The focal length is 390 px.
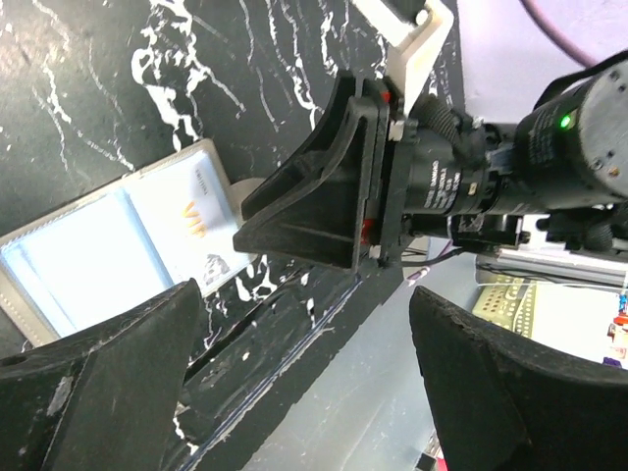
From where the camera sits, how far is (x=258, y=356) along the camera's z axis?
35.6cm

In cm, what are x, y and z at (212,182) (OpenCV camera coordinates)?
(-6.7, -4.0, 27.3)

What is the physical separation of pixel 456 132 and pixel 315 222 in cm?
9.5

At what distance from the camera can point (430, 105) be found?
212 mm

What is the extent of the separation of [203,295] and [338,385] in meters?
0.246

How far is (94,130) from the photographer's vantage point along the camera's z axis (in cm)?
22.6

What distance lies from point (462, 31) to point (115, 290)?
0.631 metres

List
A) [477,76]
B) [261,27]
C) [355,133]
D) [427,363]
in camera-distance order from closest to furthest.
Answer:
[427,363]
[355,133]
[261,27]
[477,76]

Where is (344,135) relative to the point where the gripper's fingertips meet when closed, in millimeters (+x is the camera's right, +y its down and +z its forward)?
(21, -70, 42)

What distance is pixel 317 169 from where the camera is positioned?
215mm

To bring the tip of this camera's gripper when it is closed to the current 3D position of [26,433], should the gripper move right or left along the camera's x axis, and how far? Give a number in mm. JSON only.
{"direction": "left", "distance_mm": 42}

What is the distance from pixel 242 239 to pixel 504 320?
67.3 centimetres

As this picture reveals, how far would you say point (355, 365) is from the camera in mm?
482

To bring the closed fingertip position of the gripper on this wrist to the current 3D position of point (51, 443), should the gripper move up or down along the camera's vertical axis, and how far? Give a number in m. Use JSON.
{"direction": "down", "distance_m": 0.016}

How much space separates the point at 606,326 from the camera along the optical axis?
2.652 m

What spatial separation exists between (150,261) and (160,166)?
63 mm

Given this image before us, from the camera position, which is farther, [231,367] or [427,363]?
[231,367]

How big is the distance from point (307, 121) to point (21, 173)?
0.768 feet

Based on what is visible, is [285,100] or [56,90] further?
[285,100]

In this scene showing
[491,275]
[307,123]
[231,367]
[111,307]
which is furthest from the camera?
[491,275]

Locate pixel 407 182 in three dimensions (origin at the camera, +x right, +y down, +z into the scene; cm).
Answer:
(5.4, -3.0, 20.8)

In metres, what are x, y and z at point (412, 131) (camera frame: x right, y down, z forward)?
(0.052, -0.052, 0.189)

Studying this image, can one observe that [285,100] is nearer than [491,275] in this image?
Yes

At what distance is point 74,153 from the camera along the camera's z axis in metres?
0.219

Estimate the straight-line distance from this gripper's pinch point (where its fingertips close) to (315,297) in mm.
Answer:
262

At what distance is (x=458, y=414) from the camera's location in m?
0.097

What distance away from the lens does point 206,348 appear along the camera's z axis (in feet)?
1.010
